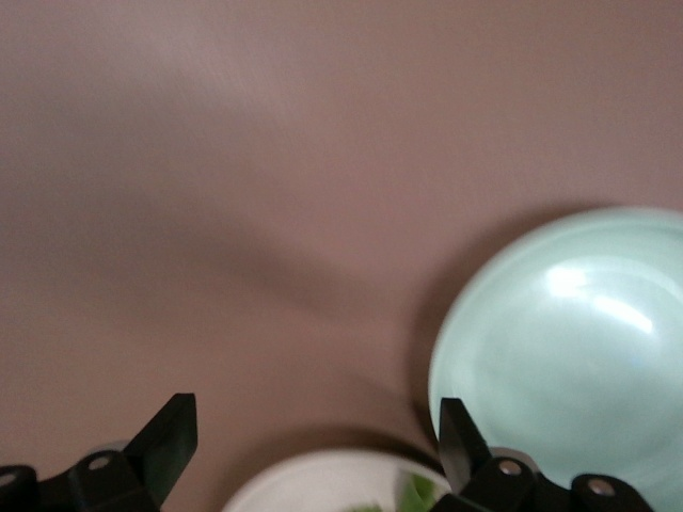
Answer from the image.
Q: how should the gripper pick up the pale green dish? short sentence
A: Grip it gently by the rim and keep it level.
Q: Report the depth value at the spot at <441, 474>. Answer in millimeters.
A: 268 mm
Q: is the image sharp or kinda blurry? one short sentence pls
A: The image is soft and somewhat blurry overall.
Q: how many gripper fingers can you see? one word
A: Two
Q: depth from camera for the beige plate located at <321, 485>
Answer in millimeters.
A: 266 mm
